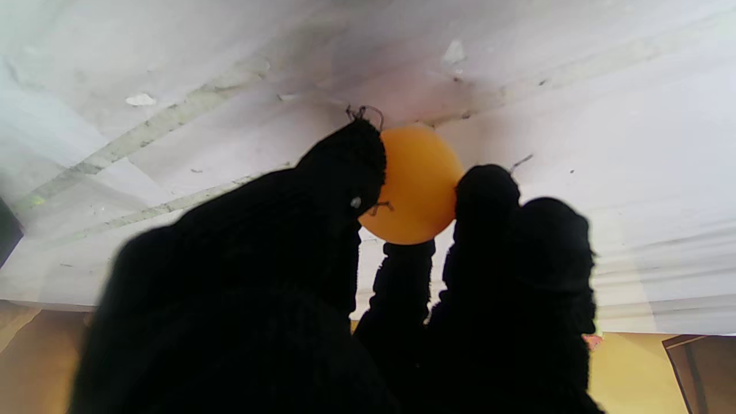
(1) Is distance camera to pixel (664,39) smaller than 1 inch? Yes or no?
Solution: no
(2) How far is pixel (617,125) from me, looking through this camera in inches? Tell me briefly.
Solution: Measured from the camera, pixel (617,125) is 4.6 inches away.
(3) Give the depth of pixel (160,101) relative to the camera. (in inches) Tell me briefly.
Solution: Looking through the camera, pixel (160,101) is about 4.7 inches away.
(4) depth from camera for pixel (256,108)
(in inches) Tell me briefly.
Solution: Pixel (256,108) has a depth from the camera of 4.7 inches.
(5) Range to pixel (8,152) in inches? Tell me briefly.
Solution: Along the camera's viewing axis, pixel (8,152) is 6.0 inches out.
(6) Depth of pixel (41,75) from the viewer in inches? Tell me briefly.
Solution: From the viewpoint of this photo, pixel (41,75) is 4.4 inches away.
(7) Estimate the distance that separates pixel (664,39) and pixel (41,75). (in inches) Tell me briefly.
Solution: The distance separating pixel (664,39) and pixel (41,75) is roughly 8.1 inches.
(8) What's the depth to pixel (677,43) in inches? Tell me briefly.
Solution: The z-distance from the camera to pixel (677,43) is 3.5 inches.
